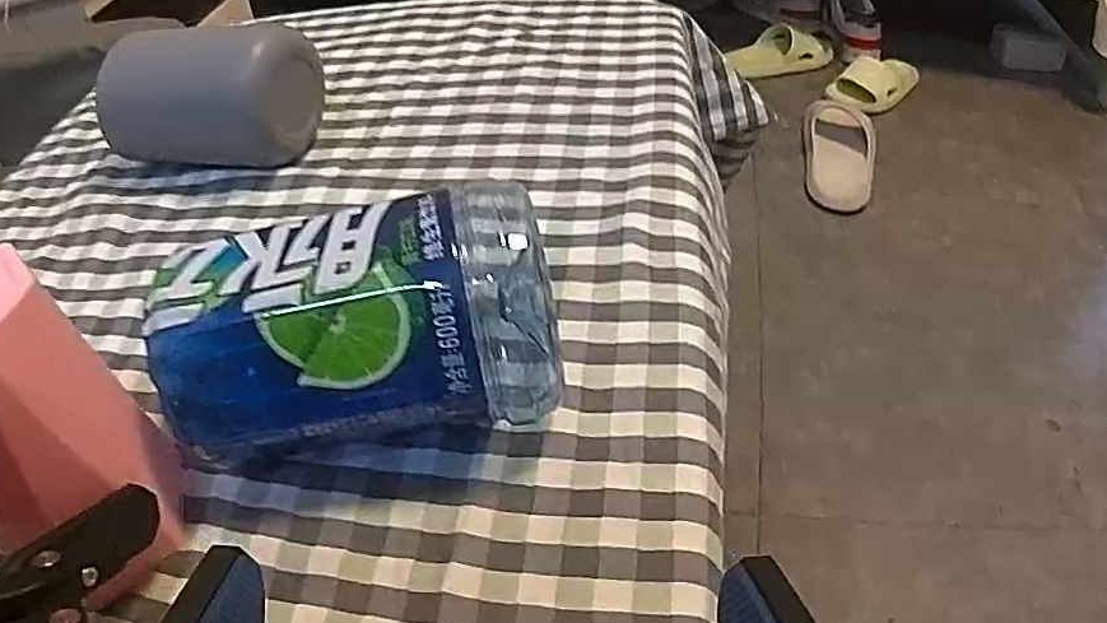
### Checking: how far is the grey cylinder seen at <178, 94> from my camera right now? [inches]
13.0 in

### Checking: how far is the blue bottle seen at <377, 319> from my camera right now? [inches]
7.7 in

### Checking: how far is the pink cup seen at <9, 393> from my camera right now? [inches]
6.5 in

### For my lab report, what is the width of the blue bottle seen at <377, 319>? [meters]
0.063 m

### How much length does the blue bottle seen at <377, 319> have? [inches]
4.3 in

